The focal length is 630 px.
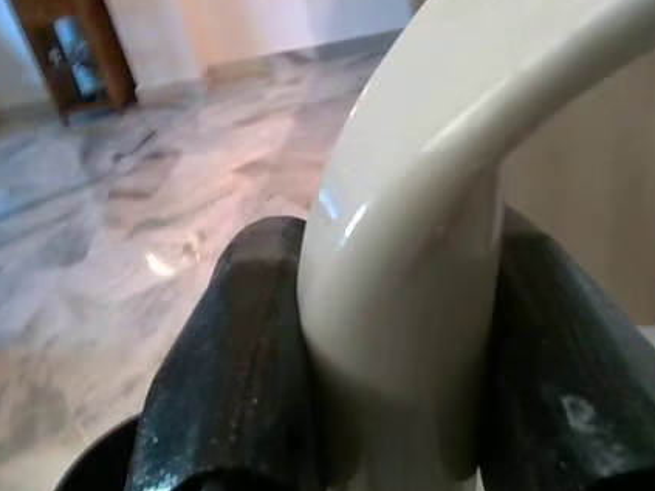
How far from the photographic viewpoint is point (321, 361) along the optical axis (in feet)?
0.221

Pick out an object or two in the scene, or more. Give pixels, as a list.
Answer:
- cream dustpan handle (462, 172)

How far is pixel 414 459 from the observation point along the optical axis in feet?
0.239

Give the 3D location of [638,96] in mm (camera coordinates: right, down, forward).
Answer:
(441, -211, 902)

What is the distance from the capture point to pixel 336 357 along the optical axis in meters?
0.066

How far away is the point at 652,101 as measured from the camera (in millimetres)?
904

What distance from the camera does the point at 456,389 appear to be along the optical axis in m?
0.068

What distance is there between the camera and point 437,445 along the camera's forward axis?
7.2 centimetres

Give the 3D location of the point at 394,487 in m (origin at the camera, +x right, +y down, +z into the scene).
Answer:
(0.008, 0.029, 0.076)

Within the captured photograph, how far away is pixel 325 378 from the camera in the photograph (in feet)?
0.223

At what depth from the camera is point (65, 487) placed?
755 millimetres
